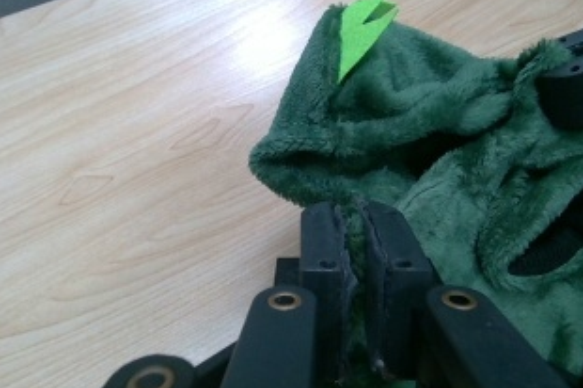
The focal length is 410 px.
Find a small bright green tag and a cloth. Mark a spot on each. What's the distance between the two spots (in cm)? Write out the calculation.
Small bright green tag: pixel (369, 16), depth ≈ 13.4 cm
Cloth: pixel (540, 206), depth ≈ 13.4 cm
Offset in the image plane ≈ 8.4 cm
Depth offset = 13.4 − 13.4 = 0.0 cm
Distance = √(offset in the image plane² + depth offset²) = √(8.4² + 0.0²) = 8.4 cm
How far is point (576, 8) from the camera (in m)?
0.351
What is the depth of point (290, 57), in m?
0.300
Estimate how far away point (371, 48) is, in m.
0.136
